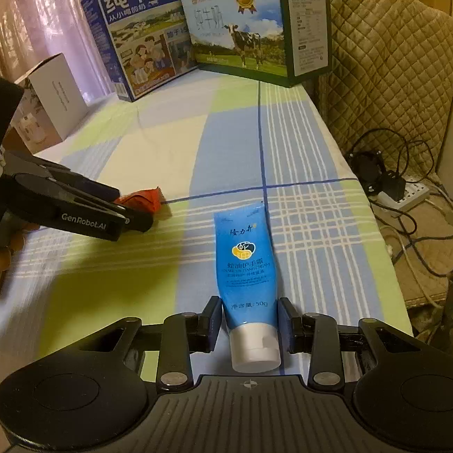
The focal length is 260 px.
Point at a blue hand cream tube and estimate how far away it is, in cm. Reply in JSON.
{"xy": [245, 268], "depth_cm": 15.1}
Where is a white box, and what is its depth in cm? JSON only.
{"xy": [52, 107], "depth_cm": 35.8}
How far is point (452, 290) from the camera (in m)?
0.303
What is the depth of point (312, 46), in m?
0.326
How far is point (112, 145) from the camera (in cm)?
34.3
